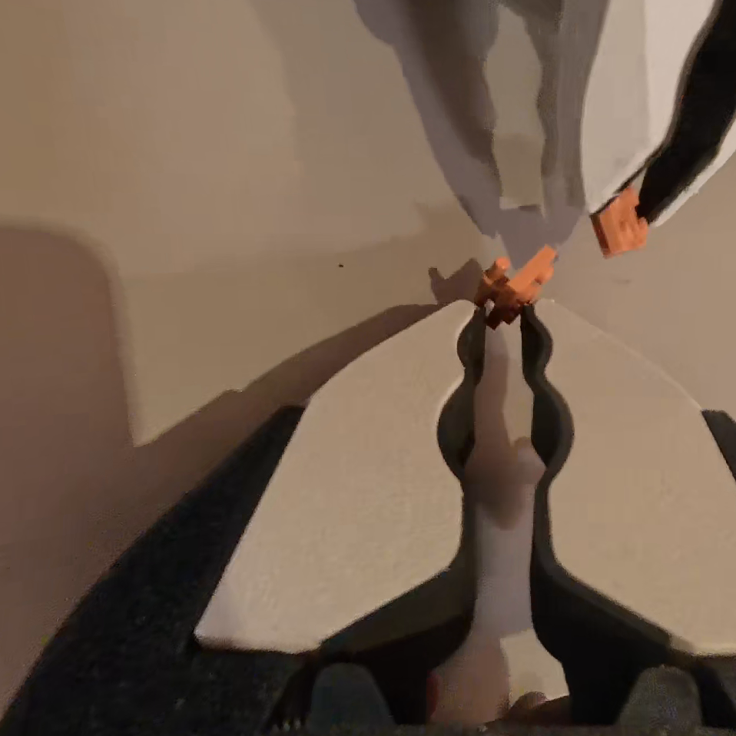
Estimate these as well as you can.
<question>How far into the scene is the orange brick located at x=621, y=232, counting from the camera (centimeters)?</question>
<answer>Its depth is about 12.9 centimeters.</answer>
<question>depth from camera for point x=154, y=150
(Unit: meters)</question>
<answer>The camera is 0.137 meters from point x=154, y=150.</answer>
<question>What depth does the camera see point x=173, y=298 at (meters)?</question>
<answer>That's 0.134 meters.</answer>
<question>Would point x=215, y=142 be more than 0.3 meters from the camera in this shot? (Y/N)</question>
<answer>N</answer>
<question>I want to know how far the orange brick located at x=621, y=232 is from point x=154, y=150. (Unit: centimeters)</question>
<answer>Roughly 9.9 centimeters.</answer>
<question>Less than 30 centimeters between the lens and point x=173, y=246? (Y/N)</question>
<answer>Y</answer>
